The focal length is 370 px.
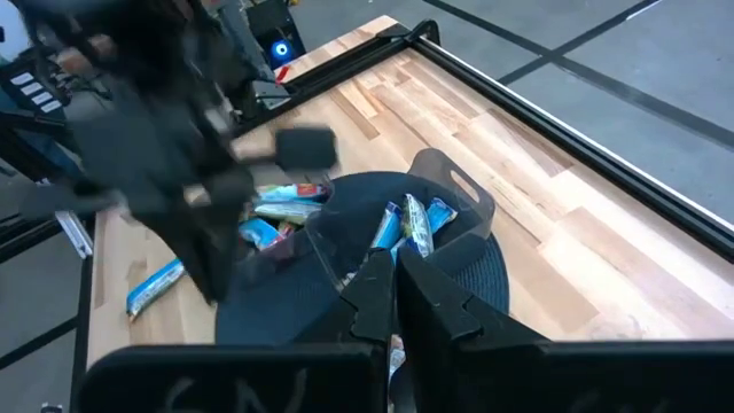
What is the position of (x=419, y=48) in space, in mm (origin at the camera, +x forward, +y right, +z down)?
(780, 113, -325)

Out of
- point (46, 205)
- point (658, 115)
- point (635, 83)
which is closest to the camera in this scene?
point (46, 205)

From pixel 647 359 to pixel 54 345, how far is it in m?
2.19

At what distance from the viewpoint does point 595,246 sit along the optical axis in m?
0.43

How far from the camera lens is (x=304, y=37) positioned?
293.6 centimetres

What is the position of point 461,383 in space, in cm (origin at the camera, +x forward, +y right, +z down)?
(5.8, 1.5, 2.8)

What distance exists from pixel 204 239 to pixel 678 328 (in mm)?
434

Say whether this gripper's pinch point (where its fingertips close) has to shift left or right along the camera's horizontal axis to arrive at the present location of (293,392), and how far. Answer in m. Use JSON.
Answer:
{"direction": "left", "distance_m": 0.017}

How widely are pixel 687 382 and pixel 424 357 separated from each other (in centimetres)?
4.8

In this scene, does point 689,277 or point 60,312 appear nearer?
point 689,277

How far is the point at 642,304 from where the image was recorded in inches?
14.91

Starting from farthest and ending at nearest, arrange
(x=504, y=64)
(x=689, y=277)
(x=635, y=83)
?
(x=504, y=64) > (x=635, y=83) > (x=689, y=277)

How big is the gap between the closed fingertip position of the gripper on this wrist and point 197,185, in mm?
166

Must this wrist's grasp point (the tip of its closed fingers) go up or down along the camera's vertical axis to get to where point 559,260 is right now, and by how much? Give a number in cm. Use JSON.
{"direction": "down", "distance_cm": 4.7}

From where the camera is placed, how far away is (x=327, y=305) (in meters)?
0.47

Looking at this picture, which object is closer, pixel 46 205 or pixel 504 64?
pixel 46 205

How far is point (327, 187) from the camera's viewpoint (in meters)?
0.55

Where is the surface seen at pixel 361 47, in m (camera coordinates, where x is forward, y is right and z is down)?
(0.827, -0.007, -0.347)

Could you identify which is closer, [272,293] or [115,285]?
[272,293]

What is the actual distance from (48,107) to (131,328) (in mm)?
1477

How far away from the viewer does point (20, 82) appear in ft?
4.63

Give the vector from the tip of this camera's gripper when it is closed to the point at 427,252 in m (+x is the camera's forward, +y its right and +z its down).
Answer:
(0.313, 0.060, 0.036)

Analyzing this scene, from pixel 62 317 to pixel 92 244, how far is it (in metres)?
1.47

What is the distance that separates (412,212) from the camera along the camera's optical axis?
47.5 centimetres

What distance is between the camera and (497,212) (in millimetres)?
493

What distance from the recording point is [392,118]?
0.67m

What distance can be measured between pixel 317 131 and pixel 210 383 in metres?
0.20
